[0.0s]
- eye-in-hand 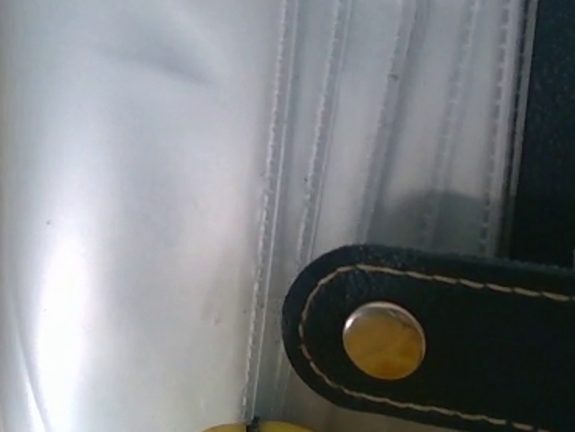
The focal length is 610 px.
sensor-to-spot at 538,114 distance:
7 cm
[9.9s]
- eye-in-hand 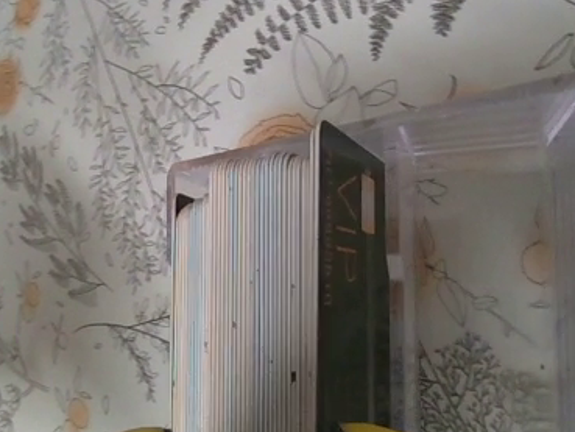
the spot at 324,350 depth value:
10 cm
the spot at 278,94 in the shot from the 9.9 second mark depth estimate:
19 cm
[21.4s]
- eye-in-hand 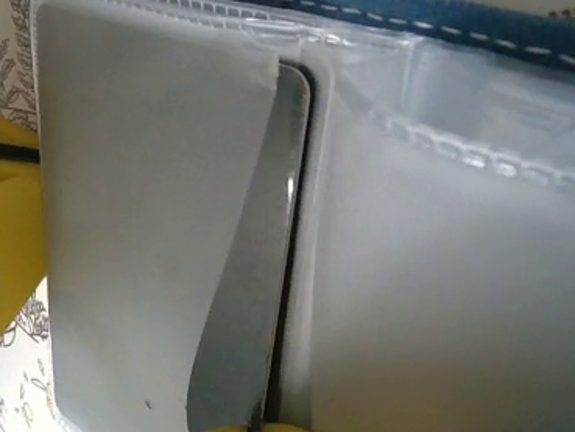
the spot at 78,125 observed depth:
10 cm
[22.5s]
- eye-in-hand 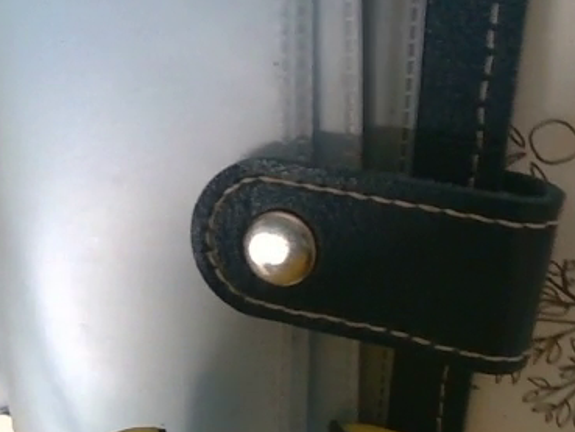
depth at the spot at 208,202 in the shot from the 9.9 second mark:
11 cm
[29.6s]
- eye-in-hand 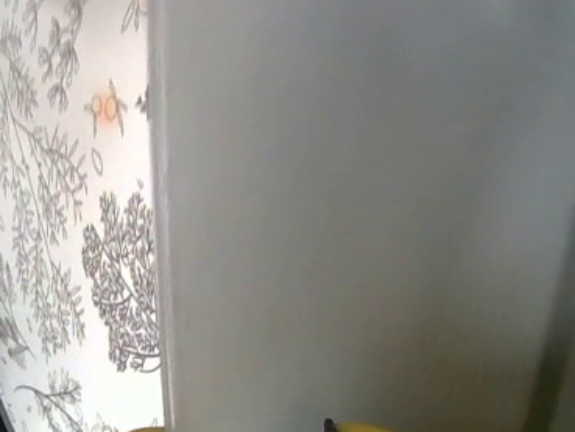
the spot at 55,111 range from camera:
20 cm
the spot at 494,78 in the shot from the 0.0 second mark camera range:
7 cm
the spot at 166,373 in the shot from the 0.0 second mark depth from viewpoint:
9 cm
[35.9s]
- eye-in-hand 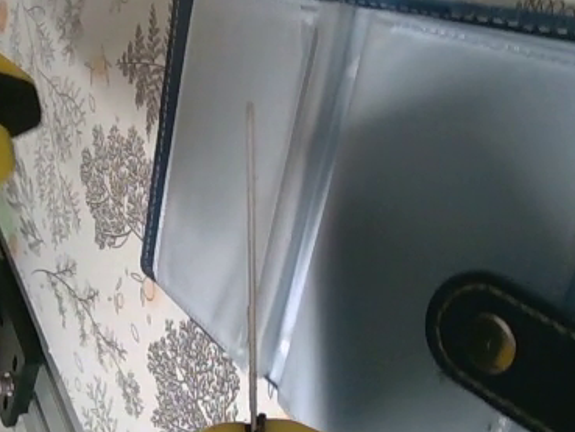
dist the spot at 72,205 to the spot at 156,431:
11 cm
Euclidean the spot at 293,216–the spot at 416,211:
4 cm
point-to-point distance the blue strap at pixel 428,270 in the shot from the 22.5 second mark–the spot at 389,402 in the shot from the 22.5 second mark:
3 cm
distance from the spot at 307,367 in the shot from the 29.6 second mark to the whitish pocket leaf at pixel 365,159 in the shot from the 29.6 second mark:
3 cm
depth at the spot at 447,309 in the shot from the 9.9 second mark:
15 cm
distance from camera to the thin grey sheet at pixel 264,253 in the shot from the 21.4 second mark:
8 cm
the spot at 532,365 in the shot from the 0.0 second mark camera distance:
6 cm
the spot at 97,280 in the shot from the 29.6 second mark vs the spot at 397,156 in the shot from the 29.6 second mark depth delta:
9 cm
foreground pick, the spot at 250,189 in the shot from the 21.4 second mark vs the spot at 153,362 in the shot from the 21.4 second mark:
the spot at 250,189 in the shot from the 21.4 second mark
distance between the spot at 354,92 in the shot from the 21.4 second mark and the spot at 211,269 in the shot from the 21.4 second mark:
3 cm
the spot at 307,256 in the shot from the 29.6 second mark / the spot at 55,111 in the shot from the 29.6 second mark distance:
14 cm
